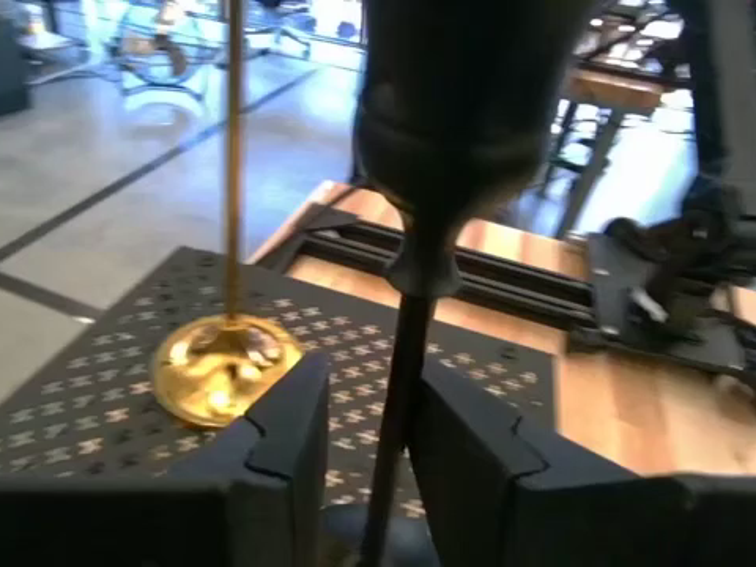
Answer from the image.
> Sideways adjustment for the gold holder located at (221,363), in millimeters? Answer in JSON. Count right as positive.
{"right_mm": -53}
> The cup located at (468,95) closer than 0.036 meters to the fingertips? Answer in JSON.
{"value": false}
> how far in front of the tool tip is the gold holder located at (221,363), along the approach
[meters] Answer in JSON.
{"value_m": 0.094}
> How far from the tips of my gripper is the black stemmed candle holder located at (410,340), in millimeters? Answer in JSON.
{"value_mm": 26}
